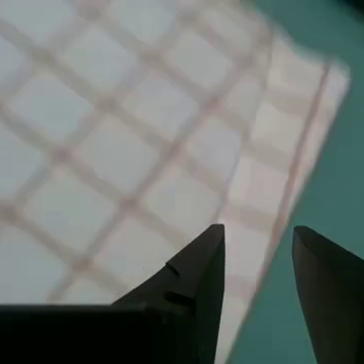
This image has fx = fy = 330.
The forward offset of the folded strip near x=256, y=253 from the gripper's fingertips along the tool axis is 15 centimeters.
